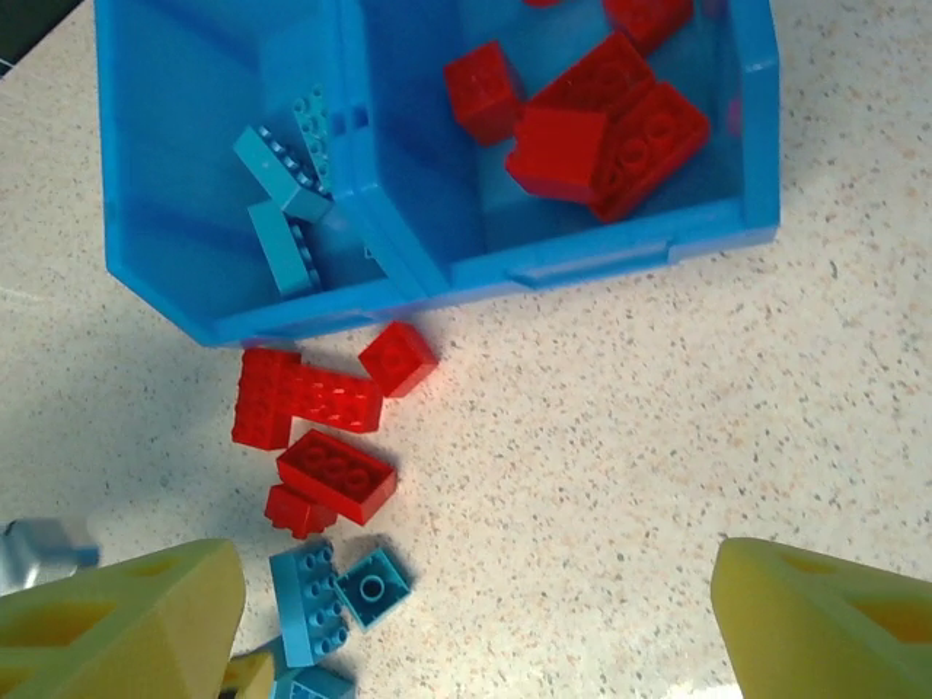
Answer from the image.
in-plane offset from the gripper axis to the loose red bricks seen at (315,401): left 3.7 inches; down 4.1 inches
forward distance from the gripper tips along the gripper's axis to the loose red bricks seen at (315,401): 8.9 inches
